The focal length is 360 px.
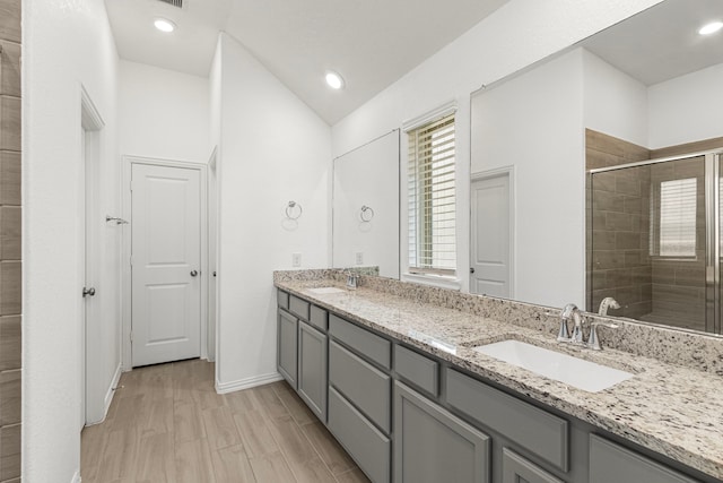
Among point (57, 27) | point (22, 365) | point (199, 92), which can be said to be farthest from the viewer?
point (199, 92)

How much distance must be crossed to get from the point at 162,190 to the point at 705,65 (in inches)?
155

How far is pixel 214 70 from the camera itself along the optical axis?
3.33 m

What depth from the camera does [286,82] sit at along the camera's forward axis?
3164 millimetres

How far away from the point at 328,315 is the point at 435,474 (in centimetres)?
108

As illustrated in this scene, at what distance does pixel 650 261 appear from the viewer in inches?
49.9

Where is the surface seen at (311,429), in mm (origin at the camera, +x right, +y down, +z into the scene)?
(-339, 1266, 2410)

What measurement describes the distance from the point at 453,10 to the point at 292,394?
2898 millimetres

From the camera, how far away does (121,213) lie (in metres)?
3.38

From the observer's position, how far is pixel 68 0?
1670mm

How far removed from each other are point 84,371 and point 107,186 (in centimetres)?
133

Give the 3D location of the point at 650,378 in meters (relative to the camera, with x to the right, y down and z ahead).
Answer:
(0.84, 0.40, 1.04)

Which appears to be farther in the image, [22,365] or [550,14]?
[550,14]

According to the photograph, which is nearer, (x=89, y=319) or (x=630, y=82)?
(x=630, y=82)

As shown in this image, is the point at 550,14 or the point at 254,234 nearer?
the point at 550,14

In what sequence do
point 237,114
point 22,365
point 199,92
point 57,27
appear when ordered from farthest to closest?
point 199,92 → point 237,114 → point 57,27 → point 22,365

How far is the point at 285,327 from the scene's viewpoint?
2957 millimetres

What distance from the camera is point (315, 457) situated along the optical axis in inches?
82.7

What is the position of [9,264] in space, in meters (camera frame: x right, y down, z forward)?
(-1.20, 0.08, 1.22)

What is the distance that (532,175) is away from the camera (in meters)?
1.62

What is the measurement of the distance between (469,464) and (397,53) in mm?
2273

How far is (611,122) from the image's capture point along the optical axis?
138cm

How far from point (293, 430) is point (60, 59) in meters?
2.38
